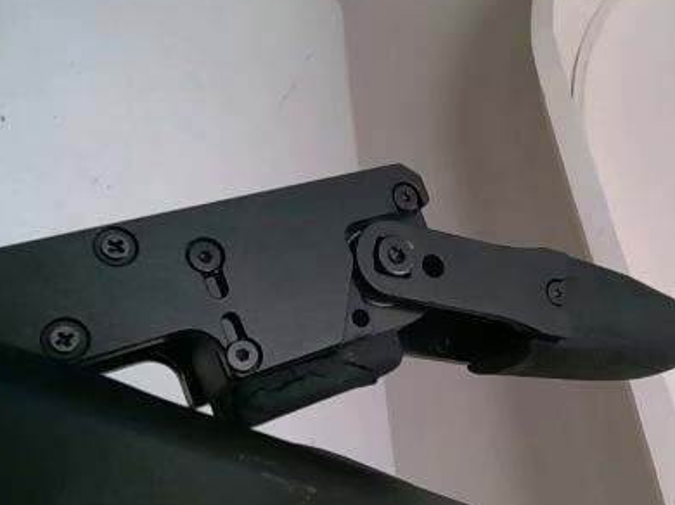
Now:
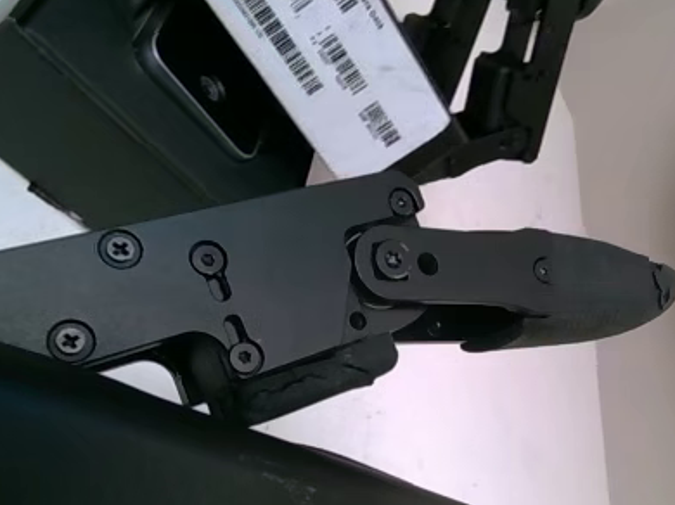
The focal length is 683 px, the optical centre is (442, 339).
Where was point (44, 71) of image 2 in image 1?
out of view
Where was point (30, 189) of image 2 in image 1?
out of view
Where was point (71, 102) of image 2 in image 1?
out of view
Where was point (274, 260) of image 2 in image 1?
on the gripper
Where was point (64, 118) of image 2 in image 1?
out of view
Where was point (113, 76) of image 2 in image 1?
out of view
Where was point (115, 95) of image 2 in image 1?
out of view
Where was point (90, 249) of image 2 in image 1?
on the gripper
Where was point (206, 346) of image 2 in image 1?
on the gripper
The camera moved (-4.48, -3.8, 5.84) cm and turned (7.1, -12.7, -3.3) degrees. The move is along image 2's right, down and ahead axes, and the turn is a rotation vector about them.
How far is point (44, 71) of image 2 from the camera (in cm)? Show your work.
In image 1: out of view, so can't triangulate
Estimated depth ≈ 14.6 cm
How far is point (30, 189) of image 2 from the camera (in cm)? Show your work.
In image 1: out of view, so can't triangulate
Estimated depth ≈ 17.4 cm
